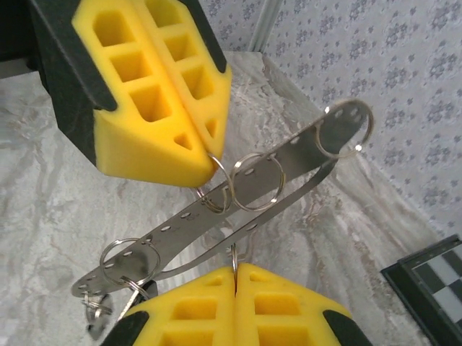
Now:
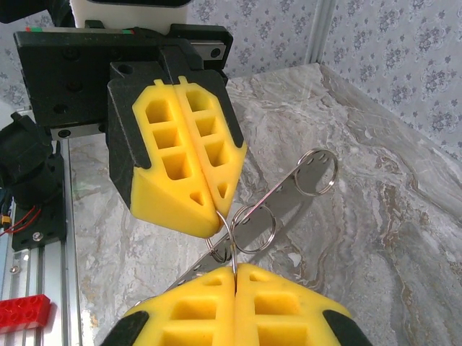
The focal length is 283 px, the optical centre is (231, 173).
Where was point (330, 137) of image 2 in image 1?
[266, 123]
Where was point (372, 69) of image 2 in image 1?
[309, 68]
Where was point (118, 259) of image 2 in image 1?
[30, 225]
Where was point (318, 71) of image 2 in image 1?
[260, 60]
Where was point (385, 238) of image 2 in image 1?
[307, 219]
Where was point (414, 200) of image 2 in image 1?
[333, 188]
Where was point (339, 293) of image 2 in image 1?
[265, 265]
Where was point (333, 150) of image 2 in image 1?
[269, 135]
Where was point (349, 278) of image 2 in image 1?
[275, 253]
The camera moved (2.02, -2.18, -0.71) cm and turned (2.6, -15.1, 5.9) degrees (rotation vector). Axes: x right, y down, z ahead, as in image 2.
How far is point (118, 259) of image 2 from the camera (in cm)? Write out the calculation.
Same point in image 1: (30, 225)
Lens distortion: small
With the camera's turn undone = (30, 225) rotated by (-2.6, 15.1, -5.9) degrees = (131, 245)
Shift in y = 245 - 259 = -14 px
Pixels from centre = 245 - 173 = 72 px
Depth = (focal length × move down - pixels from centre × move ahead) / shift = (283 × (-2.18) - 72 × (-0.71)) / (-14) = (-616.94 - (-51.12)) / (-14) = -565.82 / (-14) = 40.4 cm
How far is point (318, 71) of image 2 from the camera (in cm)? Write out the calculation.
Same point in image 1: (260, 60)
Lens distortion: small
With the camera's turn undone = (260, 60) rotated by (-2.6, 15.1, -5.9) degrees = (326, 62)
Shift in y = 62 - 71 = -9 px, too small to triangulate
Estimated depth ≈ 82.3 cm
